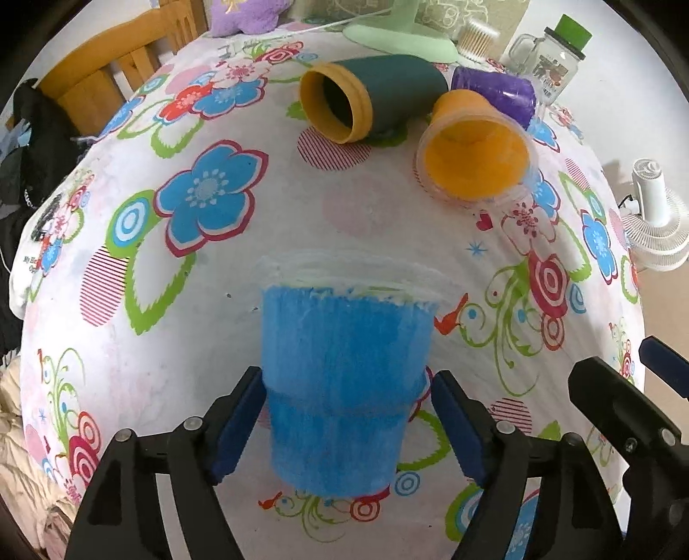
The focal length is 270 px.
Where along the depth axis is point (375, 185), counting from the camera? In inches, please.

6.4

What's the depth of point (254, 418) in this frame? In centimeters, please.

9.4

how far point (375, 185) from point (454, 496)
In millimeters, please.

206

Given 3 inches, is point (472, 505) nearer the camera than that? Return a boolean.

False

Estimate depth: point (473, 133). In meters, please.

0.159

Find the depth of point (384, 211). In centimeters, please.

15.8

